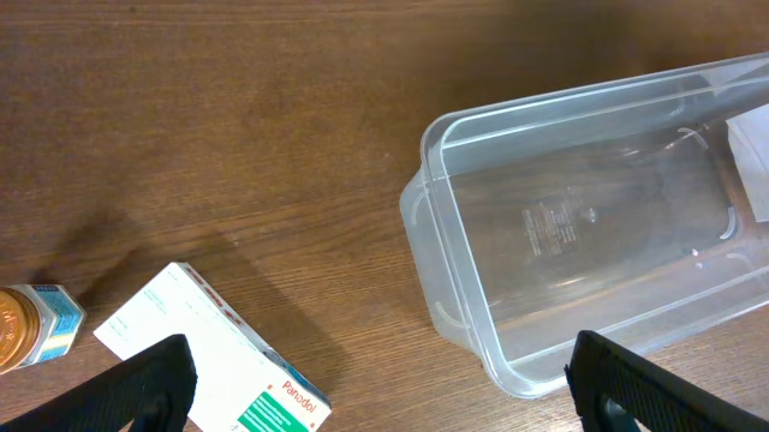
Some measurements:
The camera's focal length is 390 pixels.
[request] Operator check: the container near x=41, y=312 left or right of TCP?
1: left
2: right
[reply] 1
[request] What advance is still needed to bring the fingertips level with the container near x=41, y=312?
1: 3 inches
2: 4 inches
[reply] 1
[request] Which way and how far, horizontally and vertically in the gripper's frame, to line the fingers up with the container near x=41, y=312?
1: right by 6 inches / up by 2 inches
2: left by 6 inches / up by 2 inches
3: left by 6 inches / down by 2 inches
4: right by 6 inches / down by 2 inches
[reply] 3
